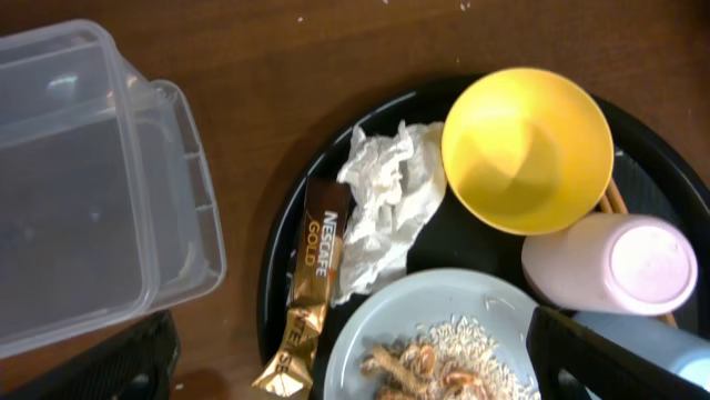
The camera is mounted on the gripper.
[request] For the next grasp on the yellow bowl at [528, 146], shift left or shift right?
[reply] For the yellow bowl at [528, 146], it's right.
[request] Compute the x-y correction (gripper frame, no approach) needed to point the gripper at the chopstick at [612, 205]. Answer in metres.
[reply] It's 0.206 metres to the right and 0.056 metres down.
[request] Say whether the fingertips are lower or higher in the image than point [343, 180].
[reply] In the image, the fingertips appear lower than point [343, 180].
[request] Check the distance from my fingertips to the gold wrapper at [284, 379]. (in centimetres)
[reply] Roughly 19.0 centimetres.
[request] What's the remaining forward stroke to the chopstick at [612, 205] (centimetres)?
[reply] Around 18.6 centimetres forward.
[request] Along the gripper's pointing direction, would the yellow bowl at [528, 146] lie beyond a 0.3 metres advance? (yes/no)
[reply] no
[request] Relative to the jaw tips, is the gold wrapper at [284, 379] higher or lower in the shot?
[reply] In the shot, the gold wrapper at [284, 379] appears lower than the jaw tips.
